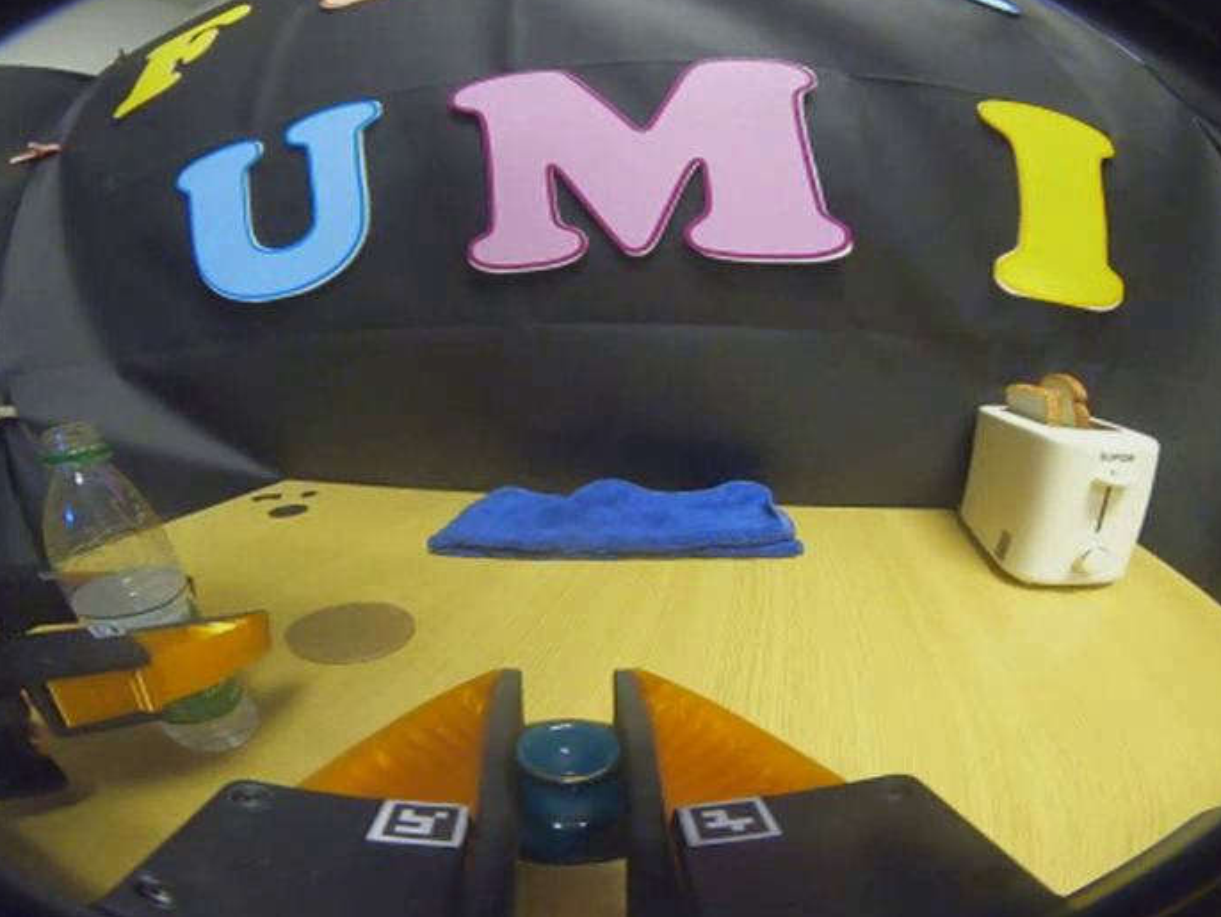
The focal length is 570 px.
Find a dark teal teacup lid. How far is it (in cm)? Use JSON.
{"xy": [565, 748], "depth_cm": 10.2}
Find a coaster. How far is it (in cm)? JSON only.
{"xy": [351, 632], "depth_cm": 41.6}
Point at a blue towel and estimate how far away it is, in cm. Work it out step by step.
Pixel: (611, 522)
Endpoints: (454, 519), (787, 519)
Apparent span = 787 - 454 = 333 px
Real span ~ 35.0 cm
Distance from the camera = focal length * real span / apparent span = 570 * 35.0 / 333 = 59.9 cm
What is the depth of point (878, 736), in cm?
25.4
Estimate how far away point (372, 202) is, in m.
0.568
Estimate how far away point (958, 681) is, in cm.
28.2
